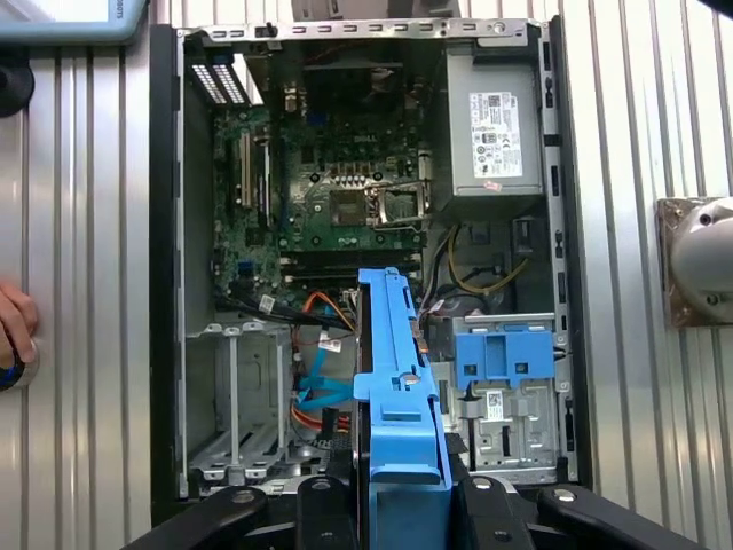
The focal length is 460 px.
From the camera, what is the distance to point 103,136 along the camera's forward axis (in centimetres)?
55.8

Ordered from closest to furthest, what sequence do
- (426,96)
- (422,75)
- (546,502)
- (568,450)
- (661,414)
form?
(546,502) → (568,450) → (422,75) → (426,96) → (661,414)

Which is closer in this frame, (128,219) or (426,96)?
(426,96)

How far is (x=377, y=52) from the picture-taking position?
40.6 centimetres

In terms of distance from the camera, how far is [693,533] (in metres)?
0.537

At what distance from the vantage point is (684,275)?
53.0cm

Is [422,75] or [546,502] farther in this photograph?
[422,75]

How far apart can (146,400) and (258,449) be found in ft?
0.642

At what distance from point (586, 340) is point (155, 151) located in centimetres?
39.4

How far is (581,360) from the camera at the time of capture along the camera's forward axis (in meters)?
0.374

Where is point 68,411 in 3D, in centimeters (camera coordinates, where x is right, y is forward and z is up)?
(-35.2, 53.5, -15.7)

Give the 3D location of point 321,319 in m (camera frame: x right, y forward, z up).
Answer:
(-0.044, 0.472, -0.040)

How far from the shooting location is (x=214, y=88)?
0.494 meters

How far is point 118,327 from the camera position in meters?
0.542

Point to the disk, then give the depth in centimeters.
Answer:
(395, 378), 15.1 centimeters

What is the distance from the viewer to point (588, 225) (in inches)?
22.01

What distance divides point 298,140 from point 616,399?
0.494 meters

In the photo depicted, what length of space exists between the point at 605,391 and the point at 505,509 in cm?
52.3
